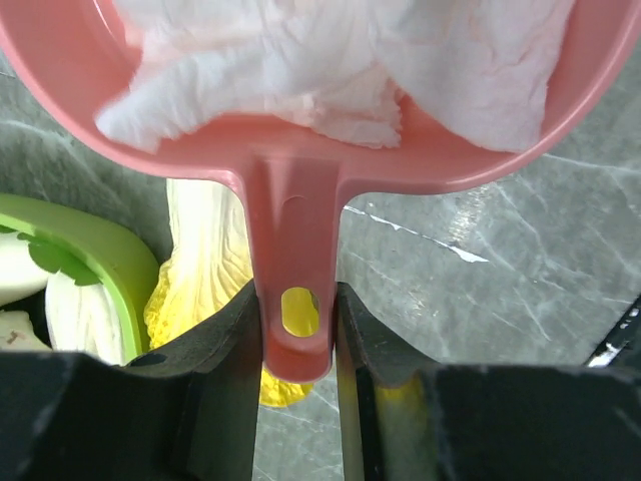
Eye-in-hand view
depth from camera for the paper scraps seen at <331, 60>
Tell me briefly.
98 mm.
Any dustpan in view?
yes
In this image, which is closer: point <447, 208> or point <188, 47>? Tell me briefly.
Going with point <188, 47>.
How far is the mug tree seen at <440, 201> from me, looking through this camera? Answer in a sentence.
I can't see the mug tree here.
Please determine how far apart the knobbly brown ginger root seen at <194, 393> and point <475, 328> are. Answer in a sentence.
I can't tell, because I don't see any knobbly brown ginger root.
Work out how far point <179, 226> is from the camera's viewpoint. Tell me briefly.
231 mm or so.
